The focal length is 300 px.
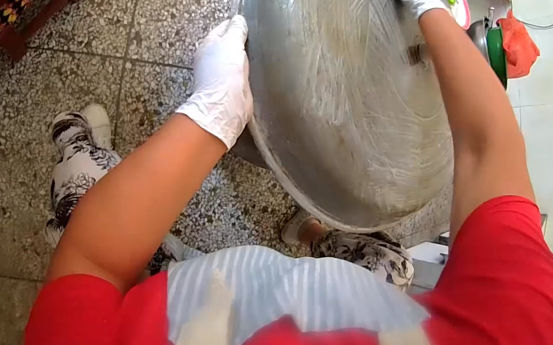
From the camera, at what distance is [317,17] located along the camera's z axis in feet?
0.94

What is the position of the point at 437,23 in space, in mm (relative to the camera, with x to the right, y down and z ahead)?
(199, -171, 290)

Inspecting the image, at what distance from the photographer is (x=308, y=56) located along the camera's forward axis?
28.8 centimetres

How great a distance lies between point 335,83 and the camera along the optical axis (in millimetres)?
305

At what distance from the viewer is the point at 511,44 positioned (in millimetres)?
762

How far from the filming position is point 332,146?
0.32 meters

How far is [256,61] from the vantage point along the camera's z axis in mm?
299

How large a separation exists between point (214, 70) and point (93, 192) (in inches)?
6.17

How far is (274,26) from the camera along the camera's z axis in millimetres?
282

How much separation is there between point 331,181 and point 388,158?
0.270 ft

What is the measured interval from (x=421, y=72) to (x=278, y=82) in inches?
9.68

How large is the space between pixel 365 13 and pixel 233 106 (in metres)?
0.21

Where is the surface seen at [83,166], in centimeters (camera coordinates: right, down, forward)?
(-19.9, 0.0, 26.4)

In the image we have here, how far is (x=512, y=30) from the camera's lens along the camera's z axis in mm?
749

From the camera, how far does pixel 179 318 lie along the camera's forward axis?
185mm

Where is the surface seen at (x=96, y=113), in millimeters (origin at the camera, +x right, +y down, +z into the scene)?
(-423, -127, 602)

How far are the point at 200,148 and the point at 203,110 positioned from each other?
0.03 meters
